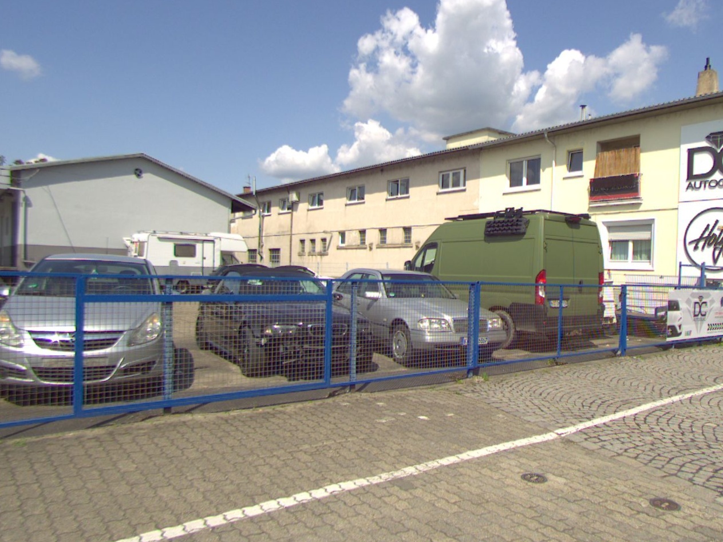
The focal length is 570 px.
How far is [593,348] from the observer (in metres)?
10.7

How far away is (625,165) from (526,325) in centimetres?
1287

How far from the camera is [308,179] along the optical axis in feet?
125

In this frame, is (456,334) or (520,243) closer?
(456,334)

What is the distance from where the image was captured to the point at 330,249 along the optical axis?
3698 centimetres

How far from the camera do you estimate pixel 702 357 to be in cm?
975

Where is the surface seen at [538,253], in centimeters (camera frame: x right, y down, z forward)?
(318, -30, 992)

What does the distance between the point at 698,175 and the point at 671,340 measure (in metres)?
9.91

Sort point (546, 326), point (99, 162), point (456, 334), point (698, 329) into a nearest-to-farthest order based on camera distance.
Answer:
point (456, 334) → point (546, 326) → point (698, 329) → point (99, 162)

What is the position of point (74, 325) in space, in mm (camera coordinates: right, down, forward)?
(-2713, 508, 5679)

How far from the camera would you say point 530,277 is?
10030mm

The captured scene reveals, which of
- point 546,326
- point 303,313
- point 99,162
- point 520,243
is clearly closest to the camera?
point 303,313

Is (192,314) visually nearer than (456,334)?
Yes

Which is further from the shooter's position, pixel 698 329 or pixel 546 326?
pixel 698 329

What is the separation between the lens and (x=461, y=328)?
8.36 meters

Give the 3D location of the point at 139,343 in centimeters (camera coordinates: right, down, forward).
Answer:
(-214, 68, 576)

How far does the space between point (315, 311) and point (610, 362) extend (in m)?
5.62

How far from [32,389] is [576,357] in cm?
783

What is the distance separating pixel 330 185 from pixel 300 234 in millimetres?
4638

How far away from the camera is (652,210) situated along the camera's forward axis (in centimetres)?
1944

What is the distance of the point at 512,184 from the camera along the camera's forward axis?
25.4 meters

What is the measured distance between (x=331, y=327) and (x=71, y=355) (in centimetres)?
244

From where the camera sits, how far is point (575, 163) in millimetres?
22762
